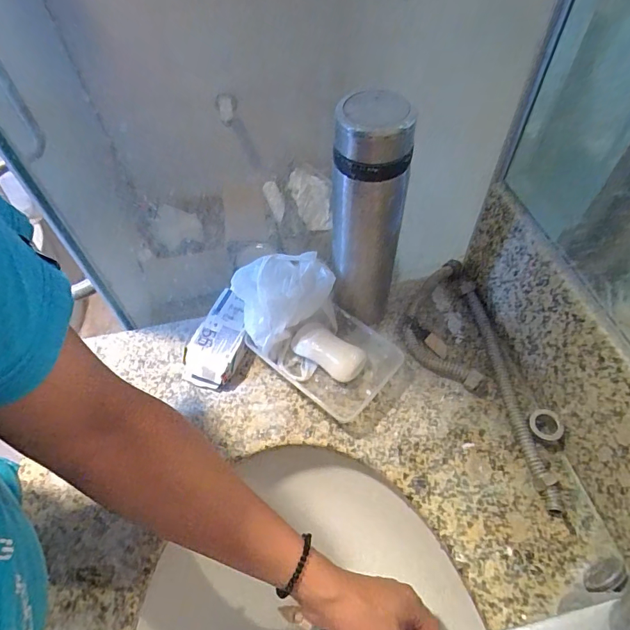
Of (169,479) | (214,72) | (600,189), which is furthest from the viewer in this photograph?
(214,72)

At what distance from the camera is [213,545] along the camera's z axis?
0.368 meters

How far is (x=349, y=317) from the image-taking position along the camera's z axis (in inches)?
20.92

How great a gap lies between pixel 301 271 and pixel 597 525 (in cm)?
39.6

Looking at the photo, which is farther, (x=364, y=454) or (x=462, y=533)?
(x=364, y=454)

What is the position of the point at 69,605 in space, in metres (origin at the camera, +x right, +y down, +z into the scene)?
(-0.229, 0.272, 0.393)

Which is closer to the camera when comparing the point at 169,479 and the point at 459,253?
the point at 169,479

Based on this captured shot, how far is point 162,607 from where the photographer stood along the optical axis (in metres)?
0.462

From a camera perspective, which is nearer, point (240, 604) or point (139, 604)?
point (139, 604)

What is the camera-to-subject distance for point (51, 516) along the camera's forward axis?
0.438 meters

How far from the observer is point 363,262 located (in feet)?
1.519

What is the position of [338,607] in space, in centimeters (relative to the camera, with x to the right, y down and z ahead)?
(2.0, 25.3, 36.4)

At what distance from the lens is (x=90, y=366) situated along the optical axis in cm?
33.3

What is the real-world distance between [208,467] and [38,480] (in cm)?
23.3

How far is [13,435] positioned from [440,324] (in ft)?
1.529

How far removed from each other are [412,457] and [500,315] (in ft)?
0.695

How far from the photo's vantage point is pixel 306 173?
1749 mm

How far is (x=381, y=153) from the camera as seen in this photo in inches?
13.78

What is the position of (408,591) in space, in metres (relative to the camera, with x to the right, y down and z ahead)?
(0.089, 0.263, 0.400)

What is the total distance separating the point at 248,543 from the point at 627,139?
1.888 ft

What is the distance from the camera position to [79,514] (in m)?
0.440

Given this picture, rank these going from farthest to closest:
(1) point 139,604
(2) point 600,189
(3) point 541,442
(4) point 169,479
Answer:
1. (2) point 600,189
2. (3) point 541,442
3. (1) point 139,604
4. (4) point 169,479

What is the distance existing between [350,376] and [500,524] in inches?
8.43
